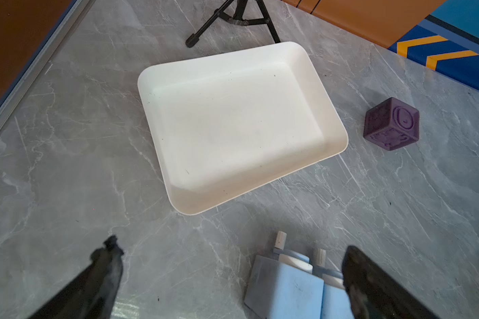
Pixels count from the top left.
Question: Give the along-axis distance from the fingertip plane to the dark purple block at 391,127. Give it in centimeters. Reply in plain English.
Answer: Depth-wise, along the approach, the dark purple block at 391,127 lies in front of the fingers by 26.1 cm.

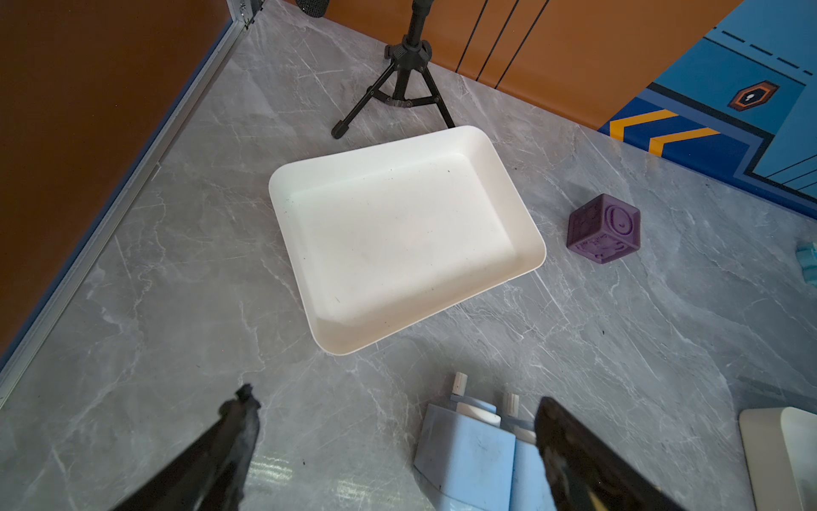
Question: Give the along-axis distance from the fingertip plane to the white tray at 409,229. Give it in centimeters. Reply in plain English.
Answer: Depth-wise, along the approach, the white tray at 409,229 lies in front of the fingers by 25.6 cm.

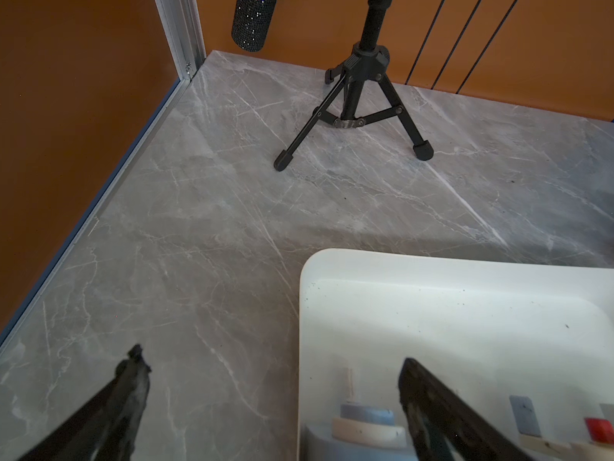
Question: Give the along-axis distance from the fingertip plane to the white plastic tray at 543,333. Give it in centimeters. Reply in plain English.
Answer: Depth-wise, along the approach, the white plastic tray at 543,333 lies in front of the fingers by 8.5 cm.

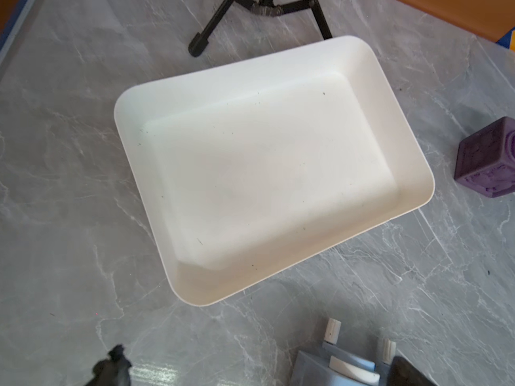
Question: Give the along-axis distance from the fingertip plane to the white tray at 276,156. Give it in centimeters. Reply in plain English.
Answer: Depth-wise, along the approach, the white tray at 276,156 lies in front of the fingers by 21.9 cm.

